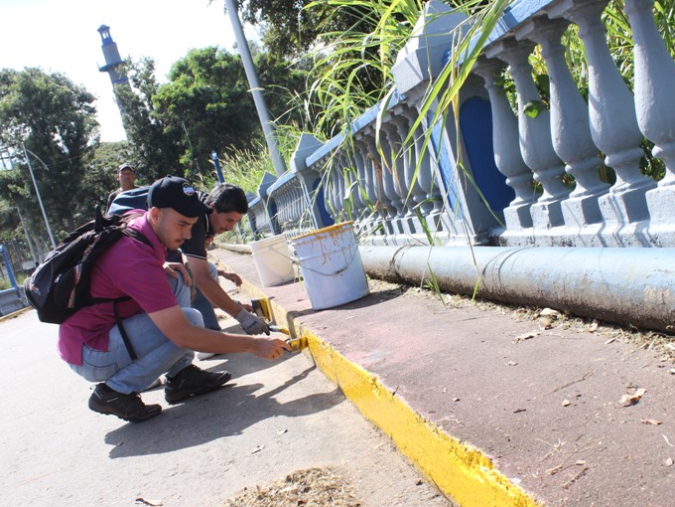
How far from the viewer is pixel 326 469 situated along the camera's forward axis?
8.40ft

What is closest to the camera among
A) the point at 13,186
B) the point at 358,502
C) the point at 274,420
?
the point at 358,502

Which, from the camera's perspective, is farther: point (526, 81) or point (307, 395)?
point (307, 395)

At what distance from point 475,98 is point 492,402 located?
1998mm

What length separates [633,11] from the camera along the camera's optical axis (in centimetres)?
228

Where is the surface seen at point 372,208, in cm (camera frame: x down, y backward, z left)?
(-29, -472, -23)

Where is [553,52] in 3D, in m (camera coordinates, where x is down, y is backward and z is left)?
(-0.78, -2.78, -0.84)

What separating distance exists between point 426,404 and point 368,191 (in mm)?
3433

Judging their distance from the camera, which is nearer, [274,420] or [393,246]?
[274,420]

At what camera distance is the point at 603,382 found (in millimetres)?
1995

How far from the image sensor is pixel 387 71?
3.81 m

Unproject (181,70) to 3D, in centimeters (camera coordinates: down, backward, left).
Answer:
(-1051, -4294, 891)

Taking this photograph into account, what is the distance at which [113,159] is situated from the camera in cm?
5295

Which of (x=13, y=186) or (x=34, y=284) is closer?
(x=34, y=284)

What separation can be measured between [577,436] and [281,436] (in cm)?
164

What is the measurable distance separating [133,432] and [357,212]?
2958mm

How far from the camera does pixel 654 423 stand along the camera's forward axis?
5.39ft

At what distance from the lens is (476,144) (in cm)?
367

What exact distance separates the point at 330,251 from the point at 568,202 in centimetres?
211

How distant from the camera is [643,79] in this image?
2.30m

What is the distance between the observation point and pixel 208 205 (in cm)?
503

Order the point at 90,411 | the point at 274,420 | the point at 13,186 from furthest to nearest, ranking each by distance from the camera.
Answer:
1. the point at 13,186
2. the point at 90,411
3. the point at 274,420

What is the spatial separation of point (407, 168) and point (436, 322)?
135cm
